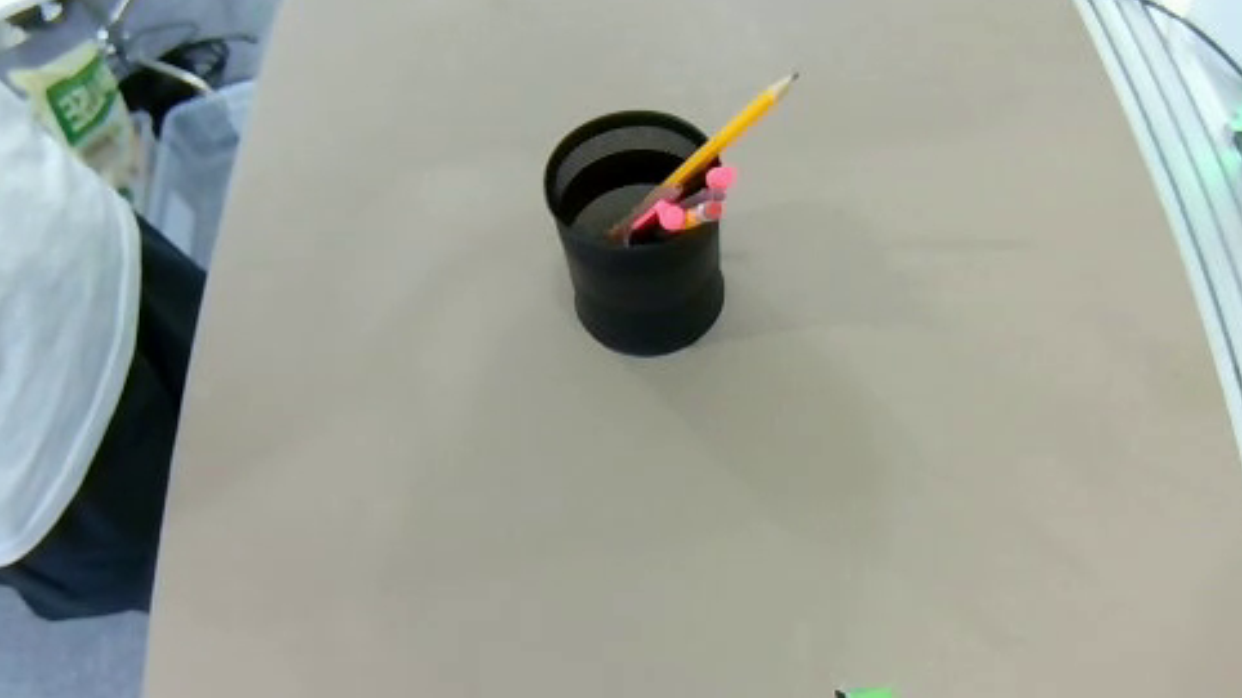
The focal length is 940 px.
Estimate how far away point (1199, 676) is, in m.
0.38
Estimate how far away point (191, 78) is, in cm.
182.4
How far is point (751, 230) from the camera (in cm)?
51.2
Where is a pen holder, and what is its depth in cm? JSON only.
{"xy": [645, 294], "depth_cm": 43.7}
